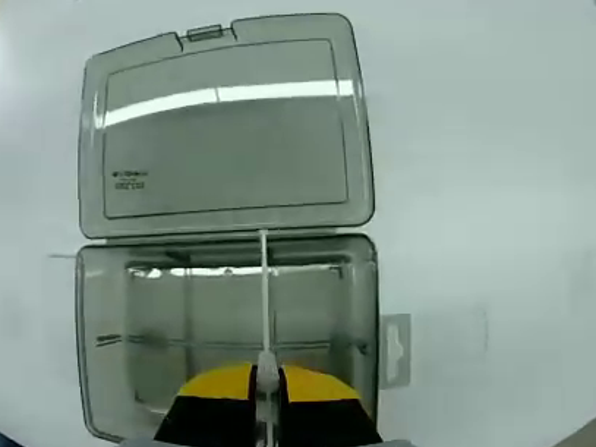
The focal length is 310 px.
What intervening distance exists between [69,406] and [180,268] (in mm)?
157

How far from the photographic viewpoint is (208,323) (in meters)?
0.179

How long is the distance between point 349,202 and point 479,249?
11.0cm

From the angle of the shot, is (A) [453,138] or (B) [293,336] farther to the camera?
(A) [453,138]

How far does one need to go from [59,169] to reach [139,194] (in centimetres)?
12.9

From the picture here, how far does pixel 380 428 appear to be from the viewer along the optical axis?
0.535 ft

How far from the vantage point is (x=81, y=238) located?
192mm

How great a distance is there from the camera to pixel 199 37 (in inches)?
5.74

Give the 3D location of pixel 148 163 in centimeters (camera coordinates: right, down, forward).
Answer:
(-8.3, -3.5, 15.8)

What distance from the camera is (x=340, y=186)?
0.155 metres

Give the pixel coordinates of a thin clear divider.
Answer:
[264,296]

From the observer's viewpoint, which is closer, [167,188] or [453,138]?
[167,188]

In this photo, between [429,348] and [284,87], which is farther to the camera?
[429,348]

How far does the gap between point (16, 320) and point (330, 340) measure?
0.264 meters

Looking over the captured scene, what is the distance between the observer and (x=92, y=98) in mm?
148

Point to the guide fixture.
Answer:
[160,326]

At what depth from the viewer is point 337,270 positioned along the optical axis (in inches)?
7.27

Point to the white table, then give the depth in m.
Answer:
(497,164), 0.202 m

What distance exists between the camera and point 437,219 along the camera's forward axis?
193mm

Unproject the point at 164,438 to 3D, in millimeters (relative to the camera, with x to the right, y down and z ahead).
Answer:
(-30, 52, 56)
